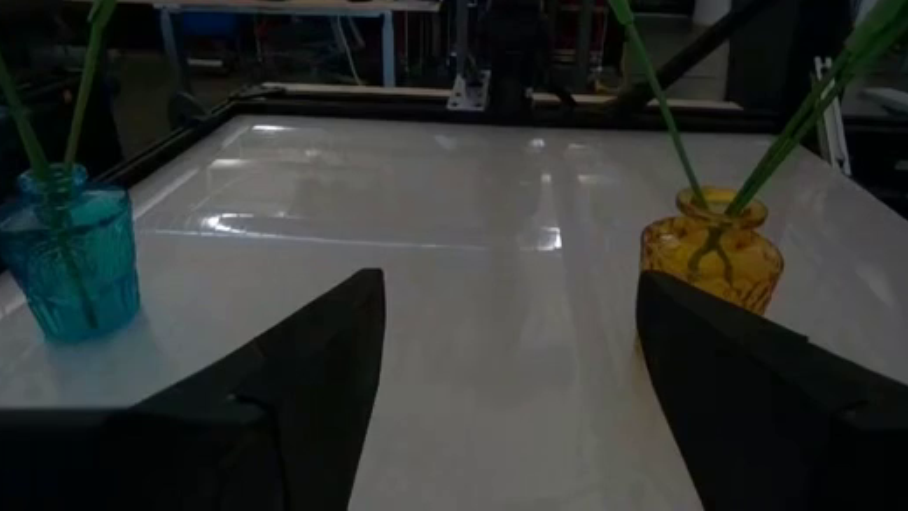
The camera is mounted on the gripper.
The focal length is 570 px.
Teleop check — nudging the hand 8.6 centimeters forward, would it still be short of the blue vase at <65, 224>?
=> Yes.
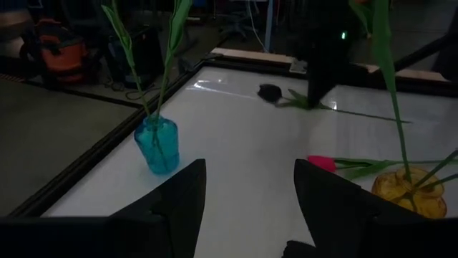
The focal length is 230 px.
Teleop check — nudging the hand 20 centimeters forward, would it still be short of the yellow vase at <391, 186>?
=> No.
